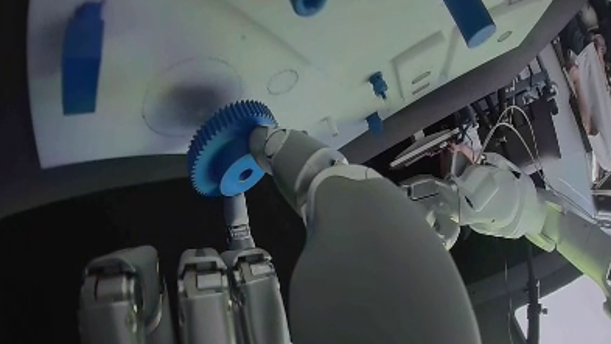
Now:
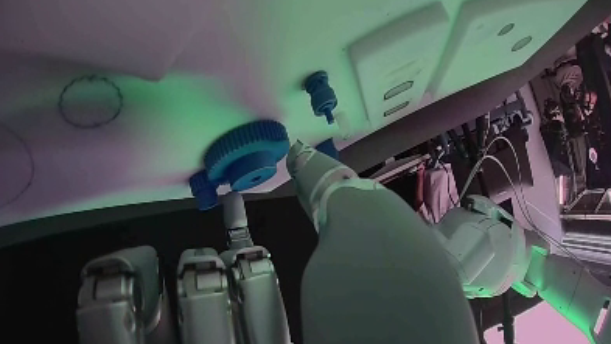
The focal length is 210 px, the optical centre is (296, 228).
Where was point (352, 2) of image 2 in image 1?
[396, 41]
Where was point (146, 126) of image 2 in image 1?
[293, 98]
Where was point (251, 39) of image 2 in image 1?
[353, 60]
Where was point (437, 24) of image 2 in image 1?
[440, 41]
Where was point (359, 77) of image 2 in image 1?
[398, 73]
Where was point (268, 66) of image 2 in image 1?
[356, 71]
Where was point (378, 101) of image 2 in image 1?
[409, 85]
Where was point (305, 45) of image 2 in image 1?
[373, 61]
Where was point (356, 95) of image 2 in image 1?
[395, 83]
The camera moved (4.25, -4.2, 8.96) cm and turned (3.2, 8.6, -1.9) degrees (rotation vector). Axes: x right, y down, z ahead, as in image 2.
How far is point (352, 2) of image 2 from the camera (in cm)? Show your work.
Same point in image 1: (396, 41)
Lens distortion: too large to triangulate
Estimated depth ≈ 6.0 cm
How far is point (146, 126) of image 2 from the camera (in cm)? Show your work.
Same point in image 1: (293, 98)
Lens distortion: too large to triangulate
Estimated depth ≈ 7.5 cm
